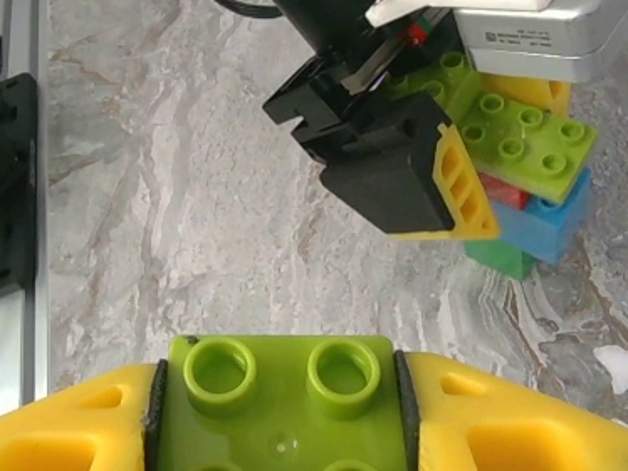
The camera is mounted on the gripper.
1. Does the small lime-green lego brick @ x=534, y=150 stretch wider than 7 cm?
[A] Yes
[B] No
B
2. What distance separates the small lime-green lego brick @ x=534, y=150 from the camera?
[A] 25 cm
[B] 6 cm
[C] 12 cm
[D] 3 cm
A
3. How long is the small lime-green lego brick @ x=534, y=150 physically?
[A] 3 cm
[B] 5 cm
B
